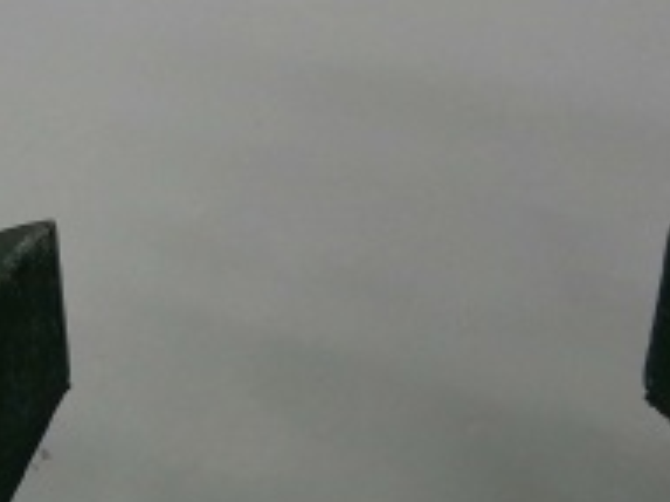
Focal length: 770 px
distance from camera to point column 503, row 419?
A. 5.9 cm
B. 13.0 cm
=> B
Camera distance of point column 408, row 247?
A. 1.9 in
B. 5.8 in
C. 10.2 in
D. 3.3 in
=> B
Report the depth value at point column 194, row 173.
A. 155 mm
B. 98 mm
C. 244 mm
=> A
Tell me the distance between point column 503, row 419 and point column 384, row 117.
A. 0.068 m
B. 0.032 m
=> A
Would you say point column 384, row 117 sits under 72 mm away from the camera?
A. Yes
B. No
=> B
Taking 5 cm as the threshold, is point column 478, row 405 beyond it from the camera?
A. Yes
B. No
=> A
